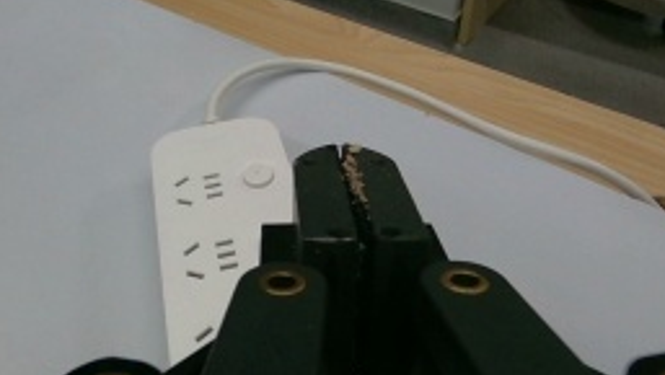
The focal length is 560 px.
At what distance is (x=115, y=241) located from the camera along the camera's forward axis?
0.917ft

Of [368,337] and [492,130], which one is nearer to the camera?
[368,337]

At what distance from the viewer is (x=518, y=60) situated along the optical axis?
59.37 inches

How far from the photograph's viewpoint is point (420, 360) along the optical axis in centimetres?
7.7

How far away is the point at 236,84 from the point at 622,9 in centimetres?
167.9

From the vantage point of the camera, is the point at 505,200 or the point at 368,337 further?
the point at 505,200

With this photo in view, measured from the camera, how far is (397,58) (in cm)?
43.1

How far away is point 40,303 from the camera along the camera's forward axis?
9.98 inches

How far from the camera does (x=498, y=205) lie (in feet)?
0.978

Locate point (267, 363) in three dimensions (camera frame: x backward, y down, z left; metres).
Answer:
(-0.060, 0.019, 0.007)

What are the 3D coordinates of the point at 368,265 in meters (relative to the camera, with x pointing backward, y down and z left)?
(-0.082, 0.011, -0.005)

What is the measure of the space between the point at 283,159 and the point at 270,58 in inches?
5.64

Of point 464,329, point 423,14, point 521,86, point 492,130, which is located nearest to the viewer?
point 464,329

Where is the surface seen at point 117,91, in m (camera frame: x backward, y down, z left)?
(-0.369, -0.065, 0.145)

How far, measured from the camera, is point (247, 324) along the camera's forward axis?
65 mm

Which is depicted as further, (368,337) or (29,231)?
(29,231)

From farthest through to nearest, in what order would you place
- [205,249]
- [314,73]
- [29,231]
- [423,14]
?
[423,14] → [314,73] → [29,231] → [205,249]

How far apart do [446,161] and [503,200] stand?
3.9 centimetres

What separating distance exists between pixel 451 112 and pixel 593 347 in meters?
0.159

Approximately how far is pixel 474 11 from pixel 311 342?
5.140 feet

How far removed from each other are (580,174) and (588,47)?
1.405 metres

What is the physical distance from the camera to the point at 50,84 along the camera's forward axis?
376mm

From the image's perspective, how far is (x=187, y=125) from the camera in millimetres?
343
